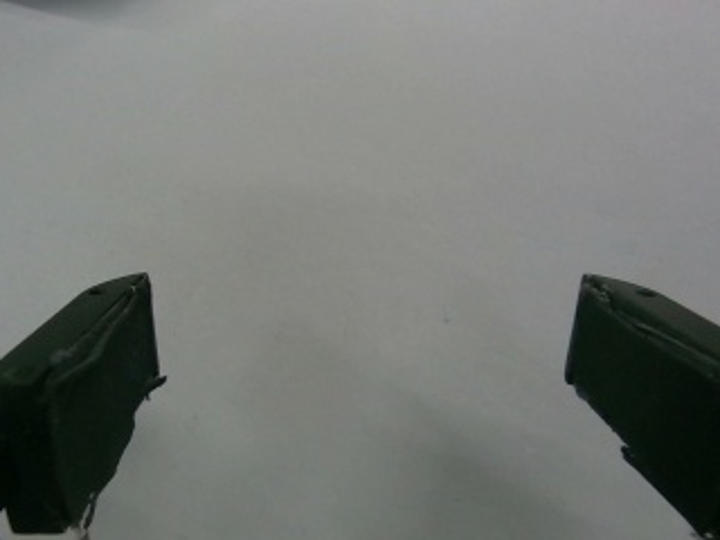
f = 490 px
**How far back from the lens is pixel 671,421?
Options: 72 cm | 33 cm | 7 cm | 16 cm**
7 cm

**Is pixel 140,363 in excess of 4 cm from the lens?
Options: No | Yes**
Yes

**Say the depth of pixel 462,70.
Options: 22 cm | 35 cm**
22 cm

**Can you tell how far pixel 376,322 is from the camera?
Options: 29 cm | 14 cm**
14 cm

